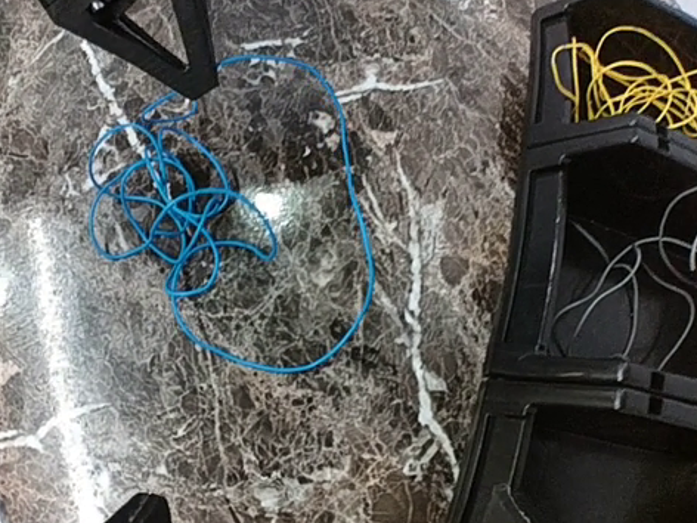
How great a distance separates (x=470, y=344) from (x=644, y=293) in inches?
4.54

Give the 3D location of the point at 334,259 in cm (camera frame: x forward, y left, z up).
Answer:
(25.5, 0.7, 0.1)

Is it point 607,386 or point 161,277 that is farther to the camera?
point 161,277

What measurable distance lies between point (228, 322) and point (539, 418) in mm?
155

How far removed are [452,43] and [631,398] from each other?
0.249 m

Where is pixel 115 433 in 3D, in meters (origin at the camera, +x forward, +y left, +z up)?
(0.216, 0.111, -0.083)

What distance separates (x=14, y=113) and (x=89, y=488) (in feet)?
0.778

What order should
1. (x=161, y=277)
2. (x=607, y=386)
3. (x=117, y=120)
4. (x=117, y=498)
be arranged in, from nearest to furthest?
(x=607, y=386) → (x=117, y=498) → (x=161, y=277) → (x=117, y=120)

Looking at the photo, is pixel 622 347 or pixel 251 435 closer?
pixel 251 435

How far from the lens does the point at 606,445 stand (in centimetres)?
23.0

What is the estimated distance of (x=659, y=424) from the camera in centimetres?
16.9

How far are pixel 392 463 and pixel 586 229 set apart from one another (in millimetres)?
169

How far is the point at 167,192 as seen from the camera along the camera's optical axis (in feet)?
0.852

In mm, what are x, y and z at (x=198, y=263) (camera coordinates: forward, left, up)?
(248, 76, -1)

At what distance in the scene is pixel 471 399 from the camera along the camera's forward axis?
0.779 ft

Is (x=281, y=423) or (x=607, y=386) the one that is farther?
(x=281, y=423)

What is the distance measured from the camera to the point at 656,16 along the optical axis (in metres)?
0.252

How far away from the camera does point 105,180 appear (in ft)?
0.852

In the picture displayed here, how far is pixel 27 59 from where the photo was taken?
286mm

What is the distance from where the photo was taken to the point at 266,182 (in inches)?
10.52

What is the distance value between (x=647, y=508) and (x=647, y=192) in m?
0.169

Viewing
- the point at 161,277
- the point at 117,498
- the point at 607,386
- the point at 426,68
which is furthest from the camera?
the point at 426,68

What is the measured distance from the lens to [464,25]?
321 mm
